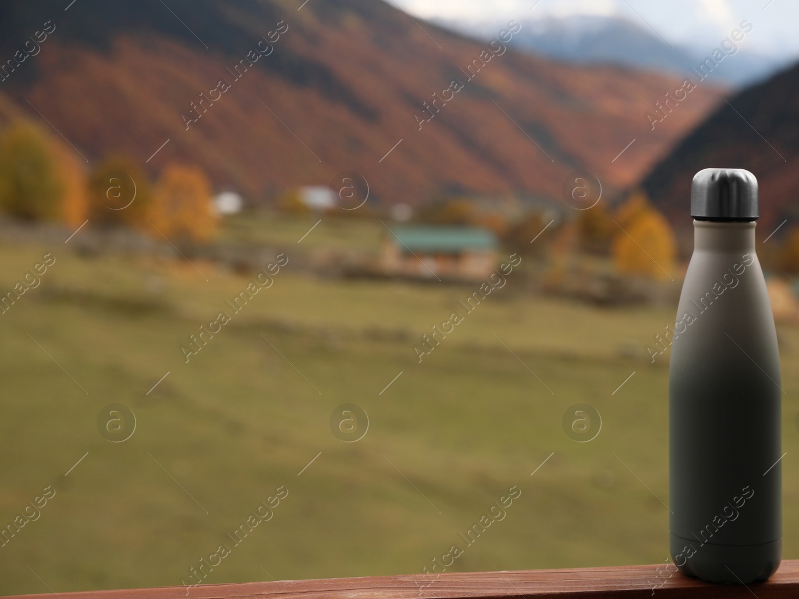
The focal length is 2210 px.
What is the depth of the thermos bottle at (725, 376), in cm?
140.1
